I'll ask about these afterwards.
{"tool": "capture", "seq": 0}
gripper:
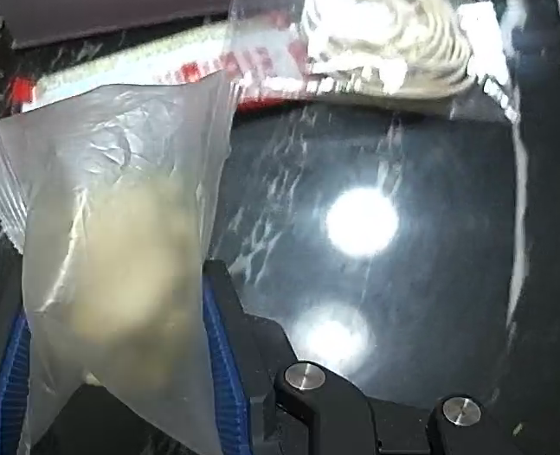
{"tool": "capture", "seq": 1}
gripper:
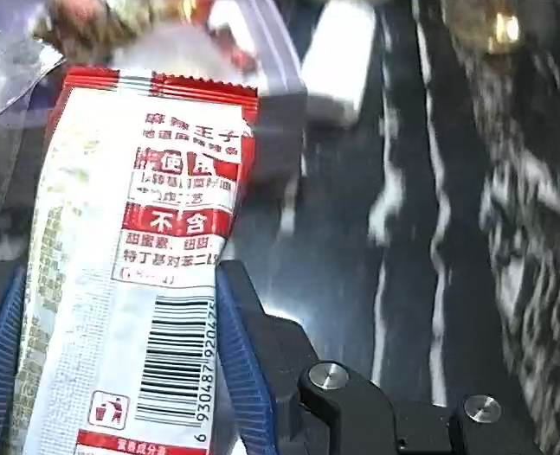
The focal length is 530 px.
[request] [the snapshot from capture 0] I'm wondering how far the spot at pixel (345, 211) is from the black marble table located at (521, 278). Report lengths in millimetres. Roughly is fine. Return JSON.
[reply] {"result_mm": 69}
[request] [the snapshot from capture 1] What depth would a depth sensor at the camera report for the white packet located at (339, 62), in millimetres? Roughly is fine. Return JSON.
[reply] {"result_mm": 339}
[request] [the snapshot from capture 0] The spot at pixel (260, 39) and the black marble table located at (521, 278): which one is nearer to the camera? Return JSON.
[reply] {"result": "black marble table located at (521, 278)"}
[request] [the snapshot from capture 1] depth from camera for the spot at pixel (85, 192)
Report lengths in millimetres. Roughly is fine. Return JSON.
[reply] {"result_mm": 123}
